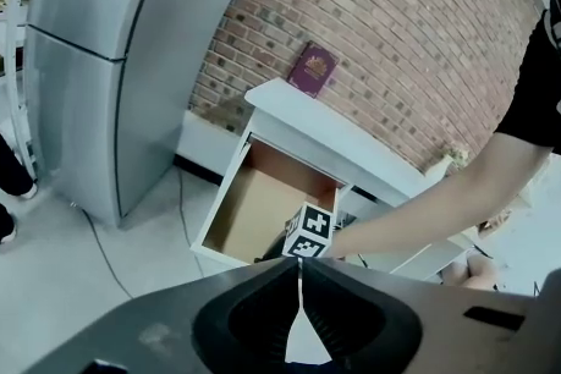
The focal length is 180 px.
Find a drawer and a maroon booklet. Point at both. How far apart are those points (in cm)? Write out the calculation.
Drawer: pixel (257, 204), depth ≈ 49.9 cm
Maroon booklet: pixel (314, 70), depth ≈ 78.1 cm
Offset across the image ≈ 58.2 cm
Depth offset = 78.1 - 49.9 = 28.2 cm
Distance = √(offset across the image² + depth offset²) = √(58.2² + 28.2²) = 64.7 cm
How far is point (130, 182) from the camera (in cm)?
58.5
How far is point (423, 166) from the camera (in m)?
1.103
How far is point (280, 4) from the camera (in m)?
0.662
